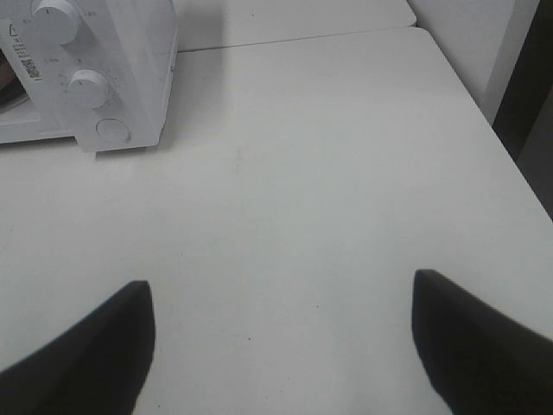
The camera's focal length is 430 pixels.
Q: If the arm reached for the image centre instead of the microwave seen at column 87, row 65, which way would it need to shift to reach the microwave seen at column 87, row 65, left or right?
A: Left
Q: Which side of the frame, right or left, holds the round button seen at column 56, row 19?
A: Left
